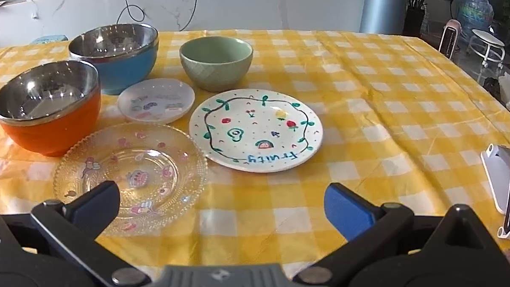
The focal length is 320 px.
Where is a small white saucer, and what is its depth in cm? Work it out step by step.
Position in the image: (156, 101)
Endpoints: (118, 97), (194, 103)
Size in pixels = √((194 - 118)² + (103 - 97)²) = 76 px
Actual size ≈ 9.9 cm
Depth = focal length · actual size / size in pixels = 320 · 9.9 / 76 = 41.7 cm
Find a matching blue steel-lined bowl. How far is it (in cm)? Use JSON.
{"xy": [116, 57], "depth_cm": 36.7}
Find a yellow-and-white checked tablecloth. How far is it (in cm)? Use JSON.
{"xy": [377, 95], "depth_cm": 42.7}
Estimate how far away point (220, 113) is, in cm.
37.6
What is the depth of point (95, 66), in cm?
36.5
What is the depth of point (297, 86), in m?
0.45
